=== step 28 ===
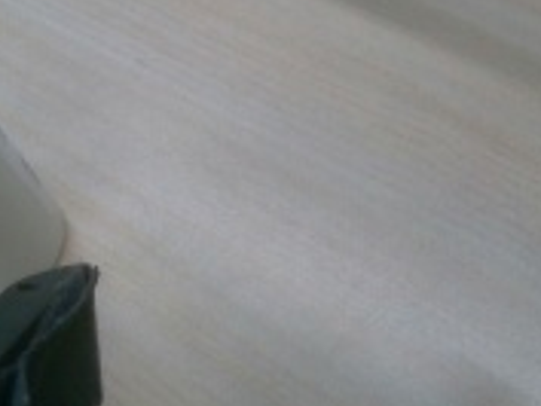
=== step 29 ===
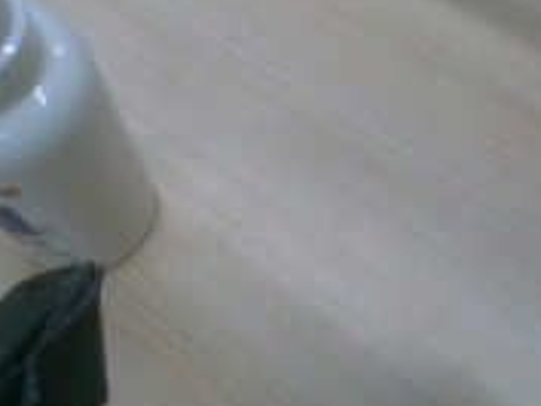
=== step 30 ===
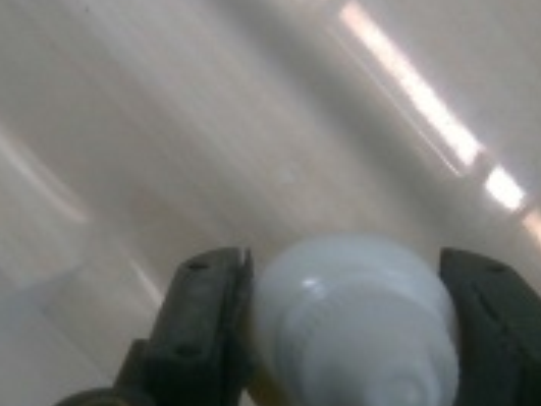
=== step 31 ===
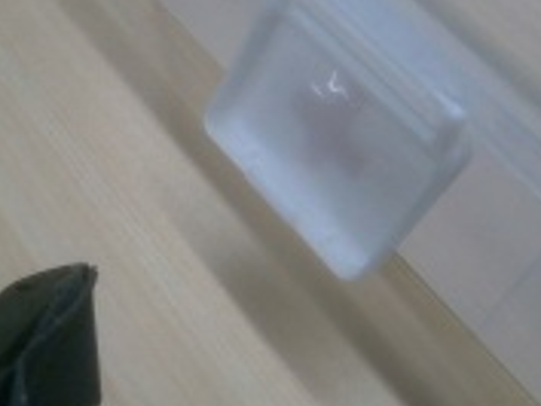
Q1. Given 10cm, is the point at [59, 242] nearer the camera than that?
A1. no

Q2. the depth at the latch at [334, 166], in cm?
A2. 17.8cm

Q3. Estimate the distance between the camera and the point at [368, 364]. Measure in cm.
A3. 21.6cm

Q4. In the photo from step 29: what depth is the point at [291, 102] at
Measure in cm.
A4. 15.1cm

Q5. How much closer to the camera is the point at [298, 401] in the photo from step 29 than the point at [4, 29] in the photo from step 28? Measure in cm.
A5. 3.7cm

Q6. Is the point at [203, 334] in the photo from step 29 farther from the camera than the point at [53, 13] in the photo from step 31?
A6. no

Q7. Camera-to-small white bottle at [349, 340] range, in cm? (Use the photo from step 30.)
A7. 7.2cm

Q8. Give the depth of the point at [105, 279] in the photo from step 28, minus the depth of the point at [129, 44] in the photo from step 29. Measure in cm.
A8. -2.5cm

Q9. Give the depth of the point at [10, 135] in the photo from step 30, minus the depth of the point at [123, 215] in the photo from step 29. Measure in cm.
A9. 4.5cm

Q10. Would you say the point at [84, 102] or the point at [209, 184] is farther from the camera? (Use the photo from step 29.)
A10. the point at [209, 184]

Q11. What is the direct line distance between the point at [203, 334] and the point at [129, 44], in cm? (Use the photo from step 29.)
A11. 7.2cm

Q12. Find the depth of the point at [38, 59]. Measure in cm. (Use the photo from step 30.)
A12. 16.6cm

